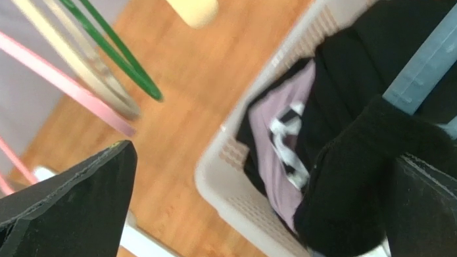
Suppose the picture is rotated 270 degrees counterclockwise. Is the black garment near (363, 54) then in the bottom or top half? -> Bottom
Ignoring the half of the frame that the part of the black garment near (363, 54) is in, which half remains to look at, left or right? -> Left
